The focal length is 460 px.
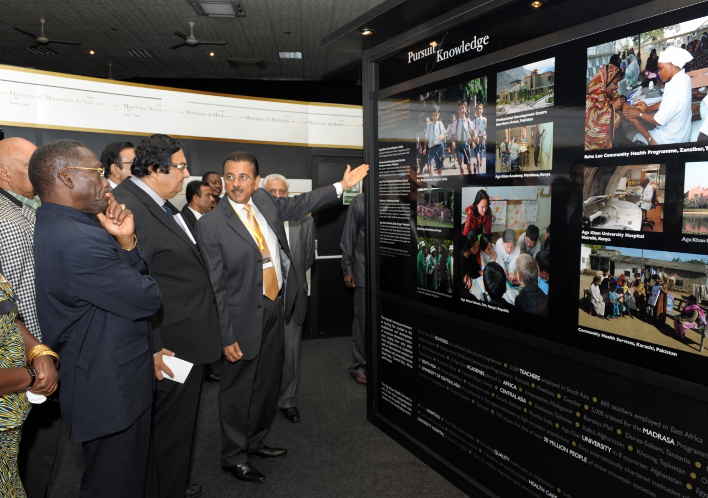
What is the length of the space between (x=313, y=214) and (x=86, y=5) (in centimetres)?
483

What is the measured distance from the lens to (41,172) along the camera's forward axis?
5.36ft

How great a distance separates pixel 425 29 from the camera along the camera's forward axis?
8.45 ft

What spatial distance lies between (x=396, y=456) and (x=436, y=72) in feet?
7.61

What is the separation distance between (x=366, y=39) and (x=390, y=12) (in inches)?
16.9

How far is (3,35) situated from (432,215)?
9.07m

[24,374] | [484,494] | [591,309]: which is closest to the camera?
[24,374]

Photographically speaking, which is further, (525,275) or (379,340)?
(379,340)

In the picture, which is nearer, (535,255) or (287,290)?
(535,255)

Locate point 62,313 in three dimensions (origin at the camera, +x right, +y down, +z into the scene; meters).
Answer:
(-1.06, 0.23, 1.66)

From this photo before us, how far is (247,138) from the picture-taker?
17.0ft

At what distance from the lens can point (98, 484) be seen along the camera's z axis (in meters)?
1.77

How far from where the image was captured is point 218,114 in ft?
16.5

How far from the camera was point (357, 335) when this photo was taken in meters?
4.14

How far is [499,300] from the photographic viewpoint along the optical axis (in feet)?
7.31

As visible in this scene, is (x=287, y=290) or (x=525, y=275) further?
(x=287, y=290)

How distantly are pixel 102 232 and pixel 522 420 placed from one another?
77.1 inches

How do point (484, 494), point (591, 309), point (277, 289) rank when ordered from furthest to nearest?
point (277, 289) → point (484, 494) → point (591, 309)

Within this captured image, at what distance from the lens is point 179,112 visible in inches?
190

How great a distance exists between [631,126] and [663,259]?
487 mm

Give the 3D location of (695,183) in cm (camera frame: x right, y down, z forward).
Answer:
(111, -21, 149)

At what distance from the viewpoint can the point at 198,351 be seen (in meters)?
2.25

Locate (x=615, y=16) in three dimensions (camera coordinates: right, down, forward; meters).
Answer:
(0.96, -0.85, 1.67)
